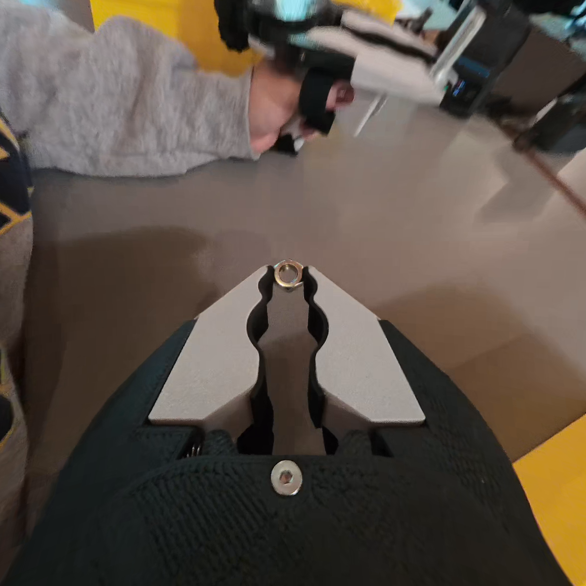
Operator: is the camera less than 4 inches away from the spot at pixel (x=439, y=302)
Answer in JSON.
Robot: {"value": false}
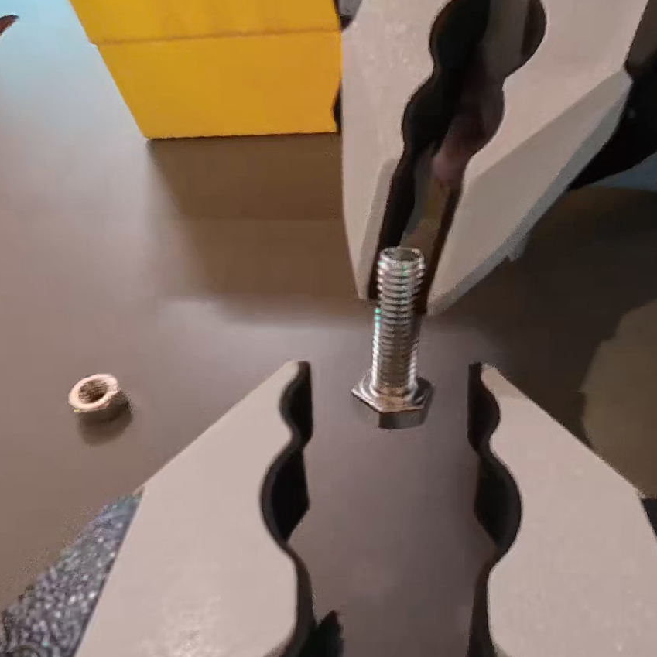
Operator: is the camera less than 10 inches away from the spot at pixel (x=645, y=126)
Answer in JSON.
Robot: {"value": true}
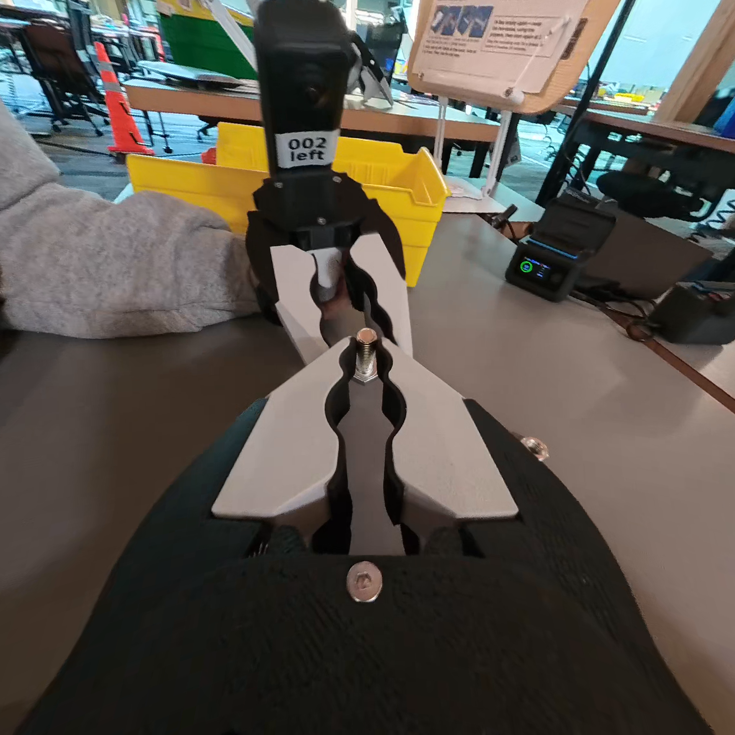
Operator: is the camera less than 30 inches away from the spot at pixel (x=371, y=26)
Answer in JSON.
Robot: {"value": false}
